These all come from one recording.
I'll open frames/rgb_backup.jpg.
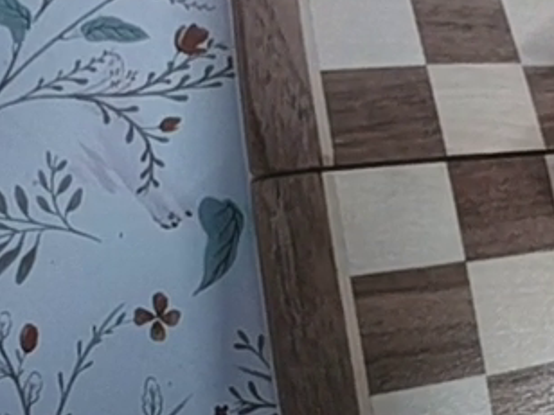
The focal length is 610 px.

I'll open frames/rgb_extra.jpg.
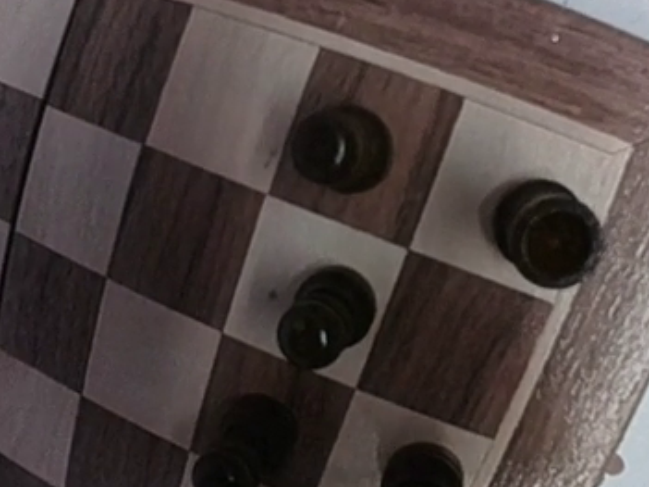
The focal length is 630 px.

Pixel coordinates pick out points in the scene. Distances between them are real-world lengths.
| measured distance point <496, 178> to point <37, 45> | 10.7 cm. |
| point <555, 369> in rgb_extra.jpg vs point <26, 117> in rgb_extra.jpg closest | Point <555, 369> in rgb_extra.jpg. |
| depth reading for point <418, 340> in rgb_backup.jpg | 14.5 cm. |
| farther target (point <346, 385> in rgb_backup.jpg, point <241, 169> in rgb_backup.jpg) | Point <241, 169> in rgb_backup.jpg. |
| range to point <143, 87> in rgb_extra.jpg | 12.7 cm. |
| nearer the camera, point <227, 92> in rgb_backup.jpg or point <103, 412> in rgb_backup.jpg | Point <103, 412> in rgb_backup.jpg. |
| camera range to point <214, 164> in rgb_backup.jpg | 18.2 cm. |
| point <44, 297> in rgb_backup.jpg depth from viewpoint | 16.8 cm. |
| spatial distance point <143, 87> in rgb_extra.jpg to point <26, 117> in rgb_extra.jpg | 3.3 cm. |
